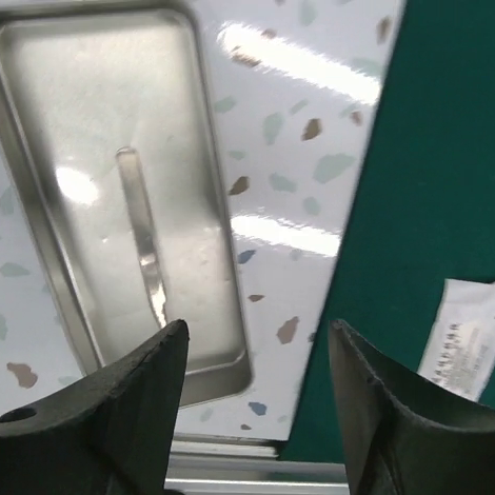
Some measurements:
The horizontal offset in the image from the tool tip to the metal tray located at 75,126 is 88 millimetres to the left.
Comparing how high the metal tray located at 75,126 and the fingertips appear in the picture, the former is higher.
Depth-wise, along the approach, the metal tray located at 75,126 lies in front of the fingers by 93 millimetres.
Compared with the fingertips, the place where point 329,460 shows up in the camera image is lower.
